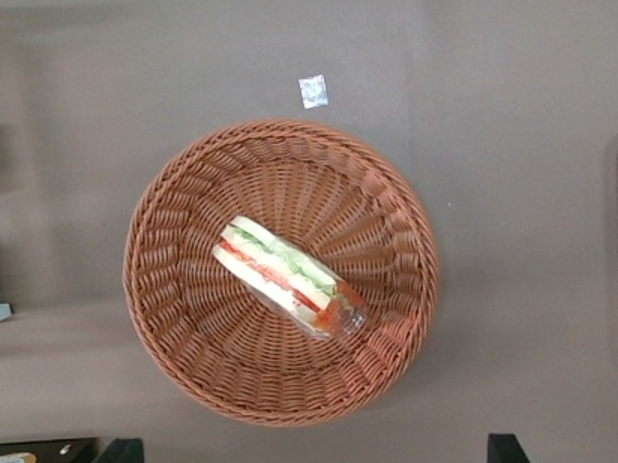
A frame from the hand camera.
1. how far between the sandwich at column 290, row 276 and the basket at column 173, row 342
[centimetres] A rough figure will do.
It's about 16 cm.
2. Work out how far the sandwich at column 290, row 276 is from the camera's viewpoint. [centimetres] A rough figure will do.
Looks like 50 cm.
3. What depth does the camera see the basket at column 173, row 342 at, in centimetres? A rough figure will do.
Maybe 58 cm.
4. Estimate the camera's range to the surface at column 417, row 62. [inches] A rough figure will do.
The camera is 22 in from the surface at column 417, row 62.
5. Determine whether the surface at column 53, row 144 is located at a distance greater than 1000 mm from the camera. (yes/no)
No.
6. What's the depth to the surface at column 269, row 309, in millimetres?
587 mm from the camera.
